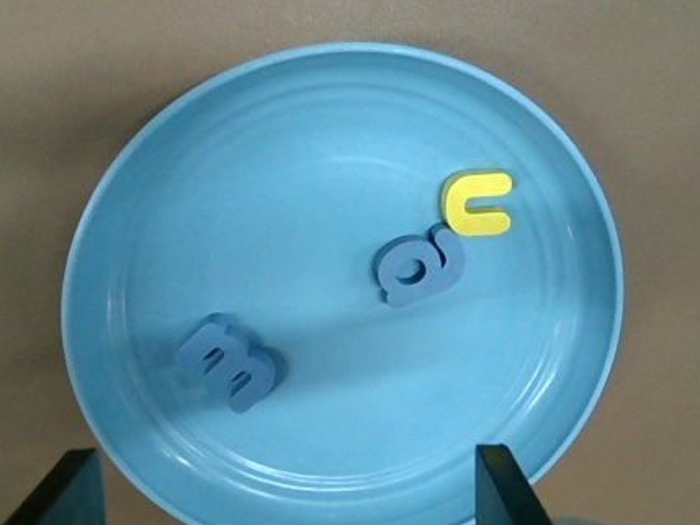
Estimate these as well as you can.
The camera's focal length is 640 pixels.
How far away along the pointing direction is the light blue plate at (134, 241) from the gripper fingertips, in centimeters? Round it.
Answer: 6 cm
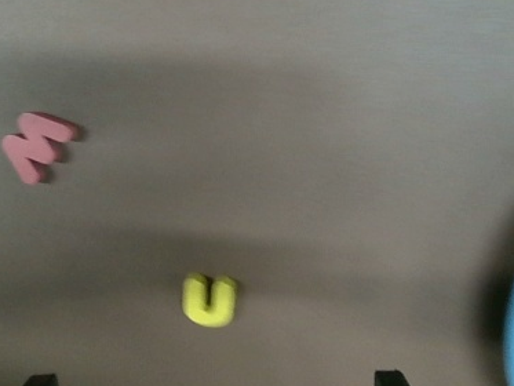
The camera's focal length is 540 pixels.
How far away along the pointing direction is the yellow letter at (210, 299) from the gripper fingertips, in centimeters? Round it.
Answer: 10 cm
